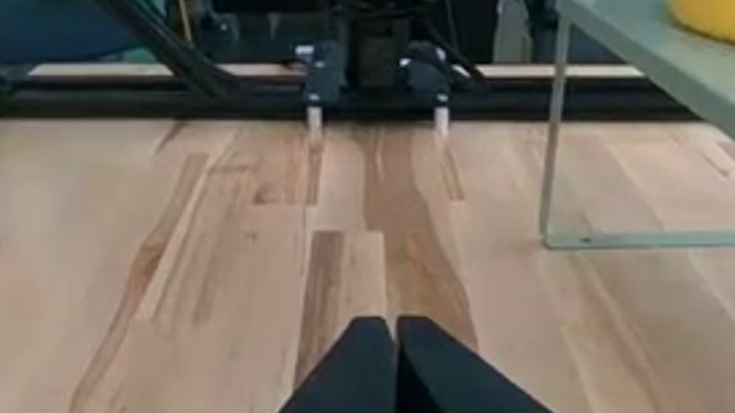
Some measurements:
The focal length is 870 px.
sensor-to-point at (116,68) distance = 81.2 cm
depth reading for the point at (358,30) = 73.8 cm
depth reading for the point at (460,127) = 73.8 cm
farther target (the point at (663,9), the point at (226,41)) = the point at (226,41)
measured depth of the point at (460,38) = 110.8 cm
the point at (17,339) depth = 42.8 cm
